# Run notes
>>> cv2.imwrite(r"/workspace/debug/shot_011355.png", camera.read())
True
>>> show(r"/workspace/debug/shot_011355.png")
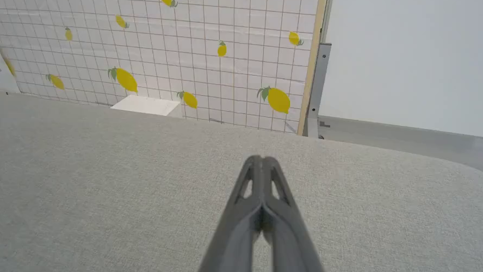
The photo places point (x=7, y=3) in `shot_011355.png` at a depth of 98.0 centimetres.
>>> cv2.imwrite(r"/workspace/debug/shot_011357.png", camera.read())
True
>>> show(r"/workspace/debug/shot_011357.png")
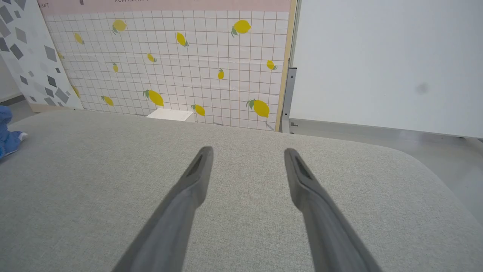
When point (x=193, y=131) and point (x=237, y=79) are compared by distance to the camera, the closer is point (x=193, y=131).
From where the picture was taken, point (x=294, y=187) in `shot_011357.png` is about 8.8 centimetres away.
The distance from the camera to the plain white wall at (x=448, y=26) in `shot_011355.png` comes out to 82.3 centimetres.
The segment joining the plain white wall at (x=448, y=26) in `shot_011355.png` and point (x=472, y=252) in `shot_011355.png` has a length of 85.4 centimetres.
